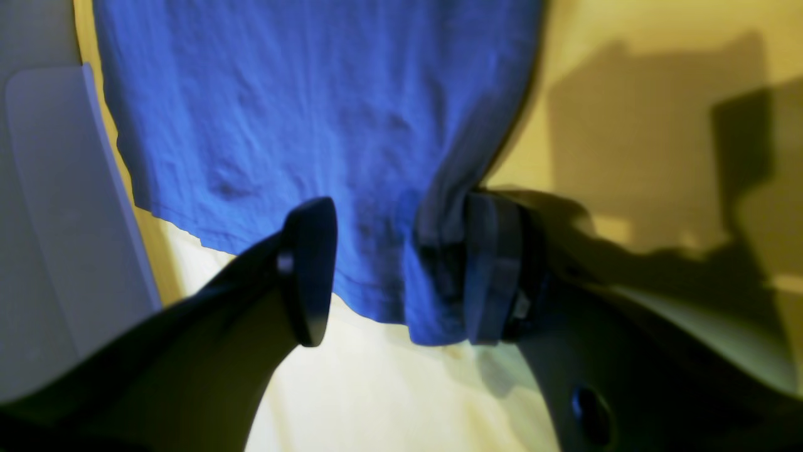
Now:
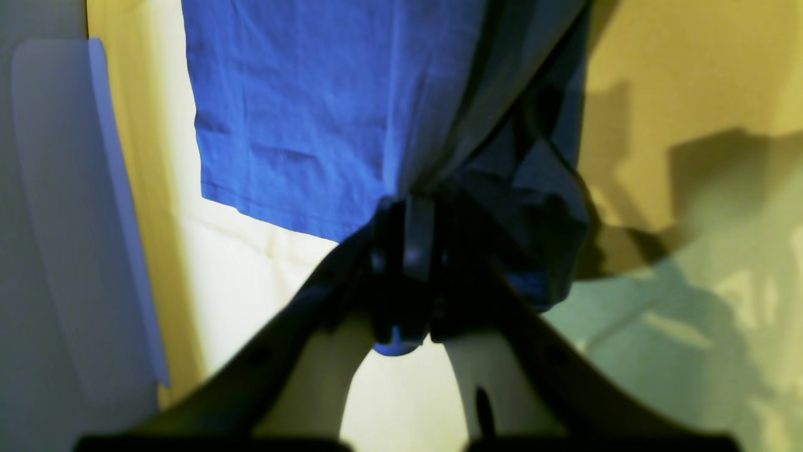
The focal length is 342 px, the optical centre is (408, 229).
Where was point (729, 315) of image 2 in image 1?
out of view
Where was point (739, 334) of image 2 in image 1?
out of view
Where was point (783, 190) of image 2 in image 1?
out of view
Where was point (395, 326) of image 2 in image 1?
on the gripper
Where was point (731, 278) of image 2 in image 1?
out of view
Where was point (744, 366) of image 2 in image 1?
out of view
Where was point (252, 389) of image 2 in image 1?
on the gripper
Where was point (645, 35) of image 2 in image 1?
out of view
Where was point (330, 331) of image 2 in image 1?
on the gripper
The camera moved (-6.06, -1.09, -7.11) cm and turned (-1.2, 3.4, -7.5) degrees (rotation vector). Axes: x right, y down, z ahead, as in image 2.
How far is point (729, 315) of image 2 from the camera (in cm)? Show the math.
Same point in image 1: out of view, so can't triangulate
Estimated depth ≈ 13.9 cm
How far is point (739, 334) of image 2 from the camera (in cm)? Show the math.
Same point in image 1: out of view, so can't triangulate
Estimated depth ≈ 13.8 cm
